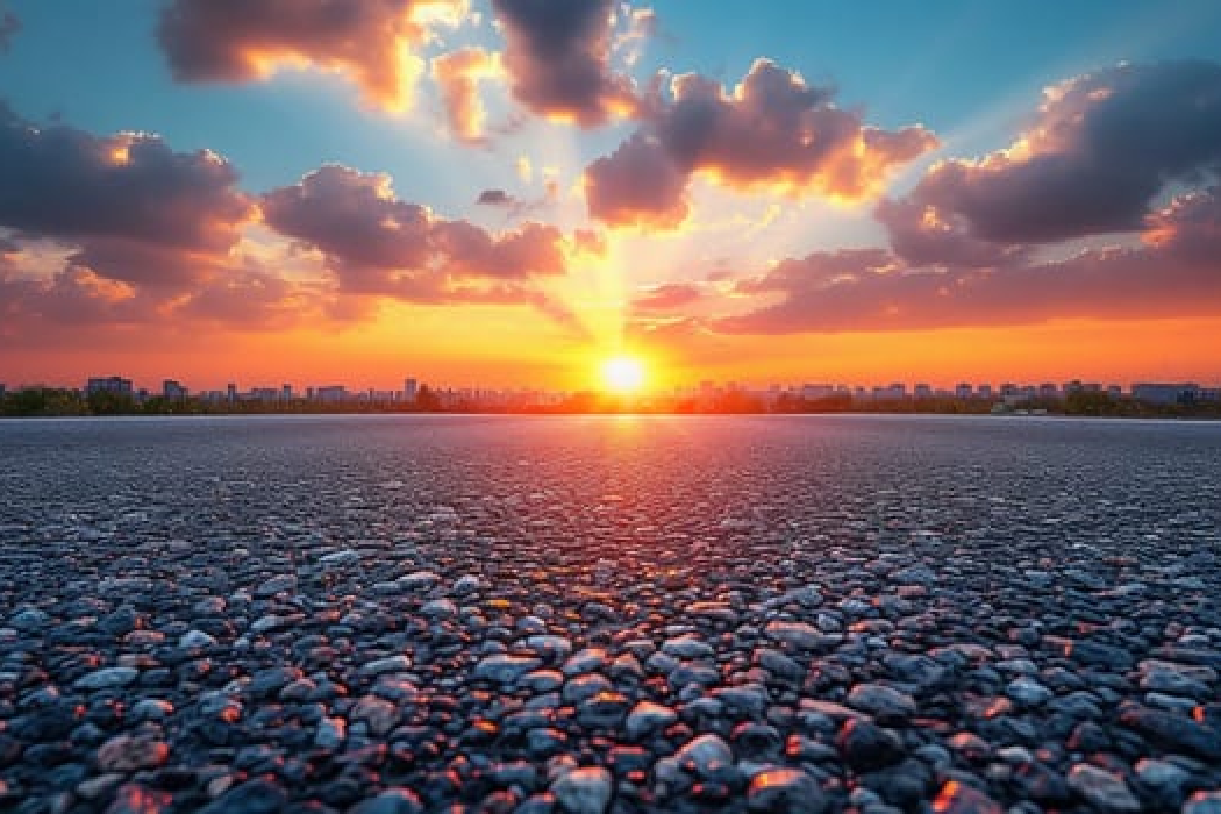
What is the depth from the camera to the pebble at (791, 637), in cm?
28.4
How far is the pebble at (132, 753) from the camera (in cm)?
18.9
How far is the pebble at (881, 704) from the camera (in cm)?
22.0
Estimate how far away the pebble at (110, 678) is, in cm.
23.8
